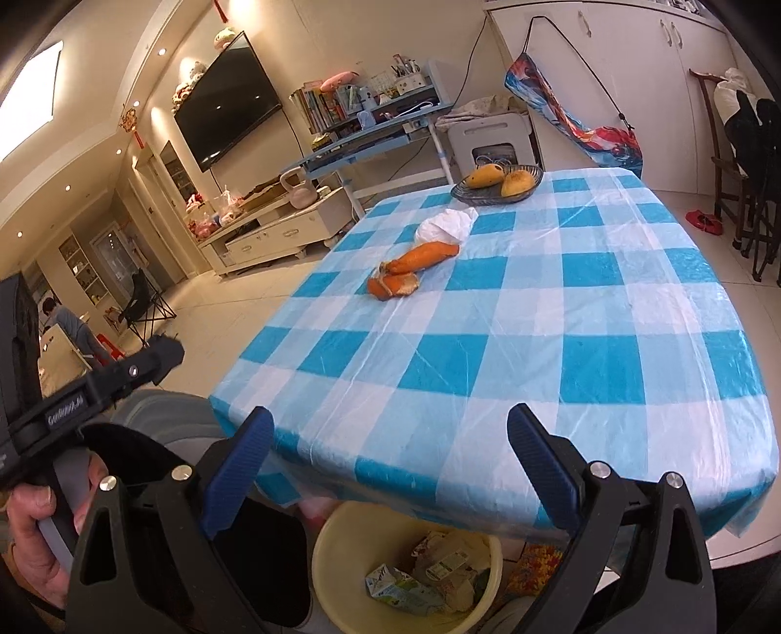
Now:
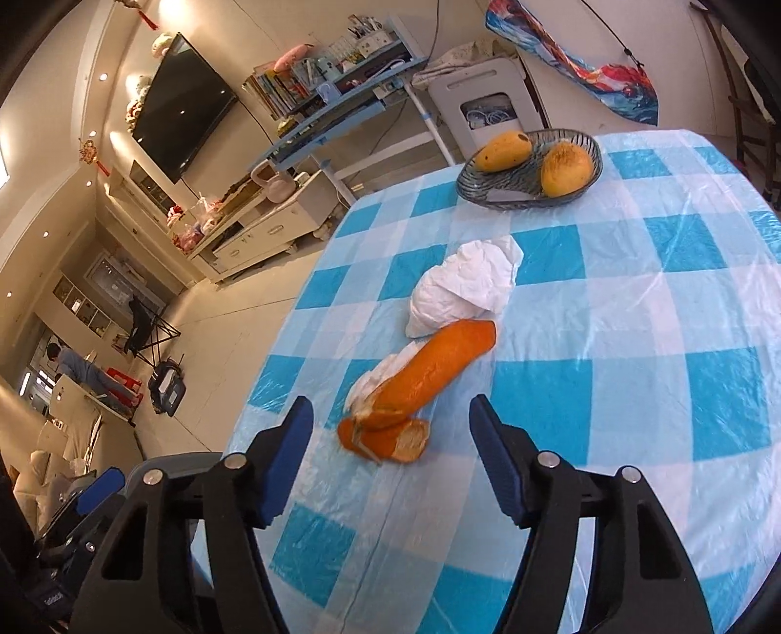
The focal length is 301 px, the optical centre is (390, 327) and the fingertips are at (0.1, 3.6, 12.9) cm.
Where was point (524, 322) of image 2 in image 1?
[475, 247]
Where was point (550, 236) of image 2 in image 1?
[499, 216]
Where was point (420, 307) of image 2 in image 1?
[420, 233]
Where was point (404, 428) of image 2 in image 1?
[408, 276]
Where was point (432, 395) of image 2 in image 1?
[423, 267]
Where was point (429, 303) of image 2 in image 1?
[426, 231]
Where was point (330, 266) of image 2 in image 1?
[359, 232]
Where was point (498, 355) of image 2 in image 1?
[459, 257]
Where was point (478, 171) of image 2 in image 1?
[467, 187]
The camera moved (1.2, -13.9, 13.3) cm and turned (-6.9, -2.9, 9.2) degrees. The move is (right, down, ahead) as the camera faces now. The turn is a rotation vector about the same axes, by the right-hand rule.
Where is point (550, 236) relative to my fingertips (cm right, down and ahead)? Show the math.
In image 1: (499, 216)
Lens distortion: too large to triangulate
Depth by eye ≈ 19.0 cm
Right of the camera ≈ 11.6 cm
Down from the camera ≈ -6.6 cm
From the fingertips = (right, down, depth) - fingertips = (11.6, -6.6, 19.0) - (0.1, 3.6, 12.9) = (11.5, -10.2, 6.1) cm
Would closing now pinch that exact spot? no
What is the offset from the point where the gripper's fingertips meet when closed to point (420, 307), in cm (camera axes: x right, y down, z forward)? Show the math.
In image 1: (420, 233)
Lens distortion: small
Corrected for the turn = (420, 233) rotated by (6.9, 2.9, -9.2) degrees = (418, 186)
Shift in y = 186 - 307 = -121 px
Pixels from centre = 186 - 327 = -141 px
Depth = (focal length · move down - pixels from centre · move ahead) / shift = (301 · (-13.9) - (-141) · 13.3) / (-121) = (-4183.9 - (-1875.3)) / (-121) = -2308.6 / (-121) = 19.1 cm
Right of the camera = (x - centre x) · depth / focal length = (420 - 390) · 19.1 / 301 = 1.9 cm
Down from the camera = (y - centre y) · depth / focal length = (307 - 327) · 19.1 / 301 = -1.3 cm
From the fingertips = (right, down, depth) - fingertips = (1.9, -1.3, 19.1) - (0.1, 3.6, 12.9) = (1.8, -4.9, 6.2) cm
Would closing now pinch that exact spot? no
